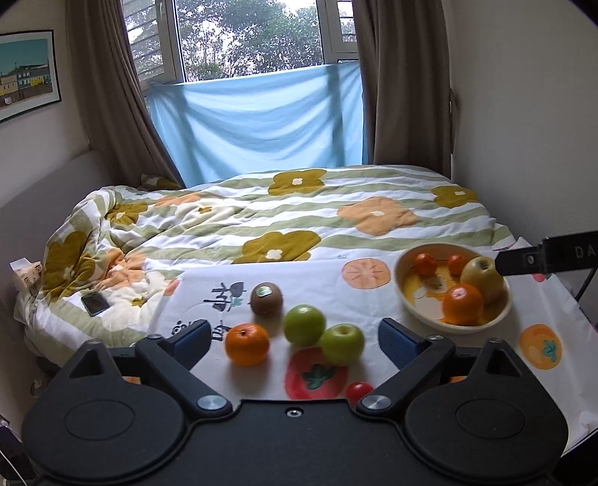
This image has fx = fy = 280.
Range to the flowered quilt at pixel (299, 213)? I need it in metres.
The flowered quilt at pixel (299, 213) sits 1.036 m from the camera.
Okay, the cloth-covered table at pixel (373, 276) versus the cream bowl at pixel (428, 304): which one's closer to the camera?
In the comparison between the cloth-covered table at pixel (373, 276) and the cream bowl at pixel (428, 304), the closer to the camera is the cream bowl.
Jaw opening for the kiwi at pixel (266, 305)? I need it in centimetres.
Width-wise, the kiwi at pixel (266, 305) comes in at 4.6 cm.
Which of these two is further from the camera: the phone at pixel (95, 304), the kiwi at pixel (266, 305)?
Comparing how far the phone at pixel (95, 304) and the kiwi at pixel (266, 305) are from the camera, the farther is the phone.
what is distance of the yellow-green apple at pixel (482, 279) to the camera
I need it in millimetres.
Looking through the camera, the yellow-green apple at pixel (482, 279) is about 328 mm away.
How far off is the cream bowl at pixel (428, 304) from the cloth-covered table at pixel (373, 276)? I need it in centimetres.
The cream bowl at pixel (428, 304) lies at a distance from the cloth-covered table at pixel (373, 276) of about 10.7 cm.
